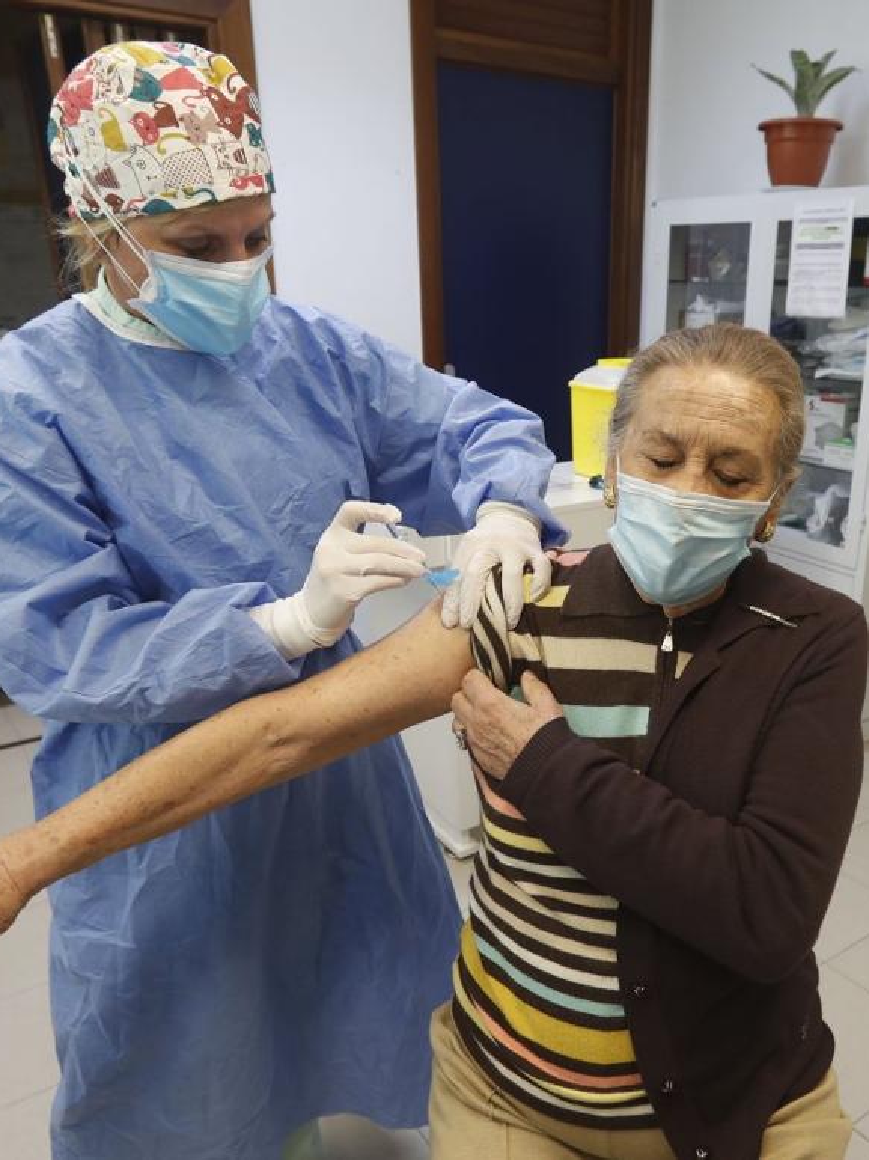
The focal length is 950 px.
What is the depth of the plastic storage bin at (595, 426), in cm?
213.5
